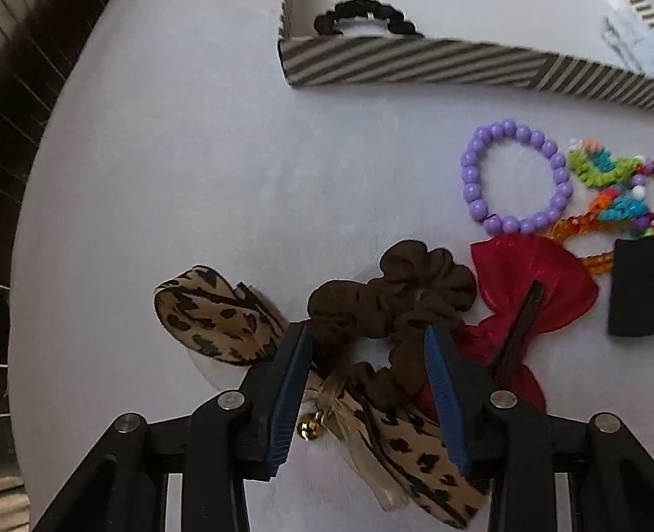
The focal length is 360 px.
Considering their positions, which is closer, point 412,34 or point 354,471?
point 354,471

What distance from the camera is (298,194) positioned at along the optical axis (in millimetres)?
168

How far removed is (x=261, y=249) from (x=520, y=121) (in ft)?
0.519

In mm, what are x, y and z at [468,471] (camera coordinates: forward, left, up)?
(63, -29, -45)

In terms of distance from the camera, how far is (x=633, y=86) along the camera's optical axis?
0.147 meters

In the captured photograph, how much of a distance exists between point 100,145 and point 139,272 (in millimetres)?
93

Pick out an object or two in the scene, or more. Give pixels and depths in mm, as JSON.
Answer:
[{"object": "black scrunchie", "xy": [363, 10], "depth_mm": 180}, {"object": "brown scrunchie", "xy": [392, 297], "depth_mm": 136}]

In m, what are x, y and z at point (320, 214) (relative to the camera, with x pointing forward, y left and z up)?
(0.165, 0.003, 0.024)

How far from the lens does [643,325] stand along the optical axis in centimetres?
12.1

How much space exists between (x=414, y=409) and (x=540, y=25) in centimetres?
27.5

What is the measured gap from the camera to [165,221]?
0.169 metres

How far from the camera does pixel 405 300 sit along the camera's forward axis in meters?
0.135

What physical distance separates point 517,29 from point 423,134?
132 millimetres

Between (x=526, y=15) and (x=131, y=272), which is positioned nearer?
(x=131, y=272)

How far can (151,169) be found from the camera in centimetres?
17.6

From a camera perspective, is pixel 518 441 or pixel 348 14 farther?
pixel 348 14

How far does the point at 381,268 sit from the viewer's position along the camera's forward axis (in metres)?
0.149

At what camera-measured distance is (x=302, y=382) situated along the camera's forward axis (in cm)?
10.1
